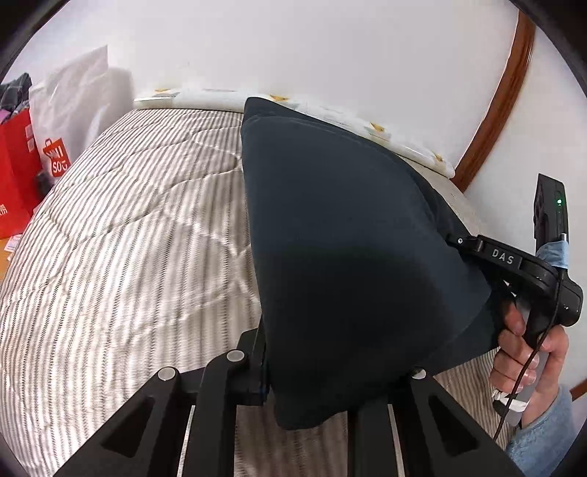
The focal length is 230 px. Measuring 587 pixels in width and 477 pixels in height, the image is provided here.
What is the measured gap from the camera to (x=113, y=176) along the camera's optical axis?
0.608ft

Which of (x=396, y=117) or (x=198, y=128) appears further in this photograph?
(x=396, y=117)

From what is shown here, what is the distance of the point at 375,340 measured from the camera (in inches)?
3.39

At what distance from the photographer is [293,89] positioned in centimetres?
37.6

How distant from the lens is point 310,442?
0.09 meters

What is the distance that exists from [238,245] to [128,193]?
132 mm

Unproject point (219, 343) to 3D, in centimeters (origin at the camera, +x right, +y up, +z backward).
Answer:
(-4.1, -5.3, -11.9)

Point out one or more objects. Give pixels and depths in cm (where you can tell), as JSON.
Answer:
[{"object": "light blue sleeve", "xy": [544, 438]}, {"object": "white plastic bag", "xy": [76, 98]}, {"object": "white plaster wall", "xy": [330, 48]}, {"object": "beige-and-white striped quilted bedspread", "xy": [128, 228], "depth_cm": 15.2}]

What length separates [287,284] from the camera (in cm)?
10.0

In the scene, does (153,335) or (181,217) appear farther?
(181,217)

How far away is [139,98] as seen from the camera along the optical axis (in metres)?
0.29

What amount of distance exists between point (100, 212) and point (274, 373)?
0.20 m

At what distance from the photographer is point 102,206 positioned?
15.7 cm

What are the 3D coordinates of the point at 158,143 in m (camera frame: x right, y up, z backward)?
(-0.180, 0.151, -0.244)

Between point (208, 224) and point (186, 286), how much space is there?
0.06 meters

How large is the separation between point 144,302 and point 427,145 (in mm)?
701

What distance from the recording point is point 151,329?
11.1 centimetres

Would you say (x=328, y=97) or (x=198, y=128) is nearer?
(x=198, y=128)
